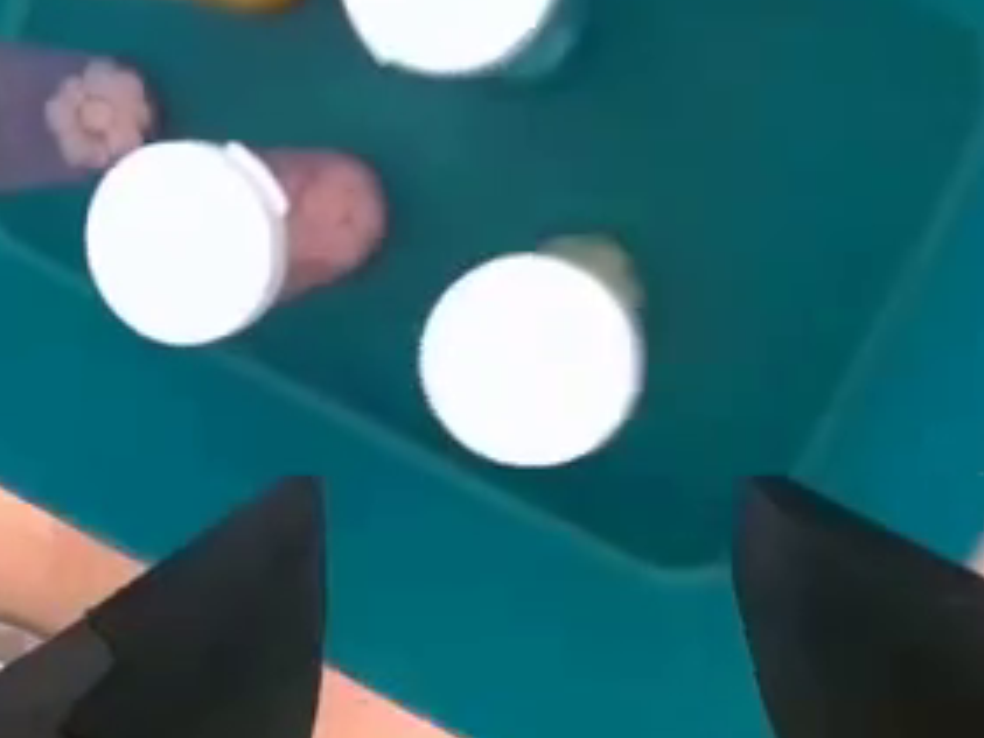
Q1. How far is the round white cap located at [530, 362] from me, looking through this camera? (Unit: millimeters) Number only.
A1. 137

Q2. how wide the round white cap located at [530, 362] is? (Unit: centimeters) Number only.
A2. 2.6

